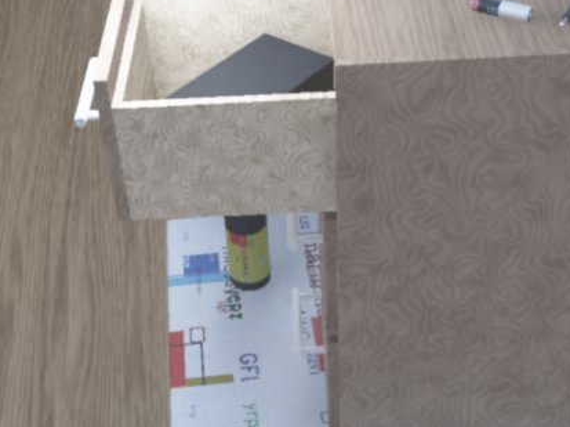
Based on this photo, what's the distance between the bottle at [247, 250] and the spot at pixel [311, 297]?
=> around 0.13 m
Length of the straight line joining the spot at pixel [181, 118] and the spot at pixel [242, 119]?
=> around 0.05 m
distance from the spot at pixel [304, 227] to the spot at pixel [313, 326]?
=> around 0.19 m
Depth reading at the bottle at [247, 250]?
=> around 1.28 m
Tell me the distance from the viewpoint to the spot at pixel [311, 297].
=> around 1.19 m
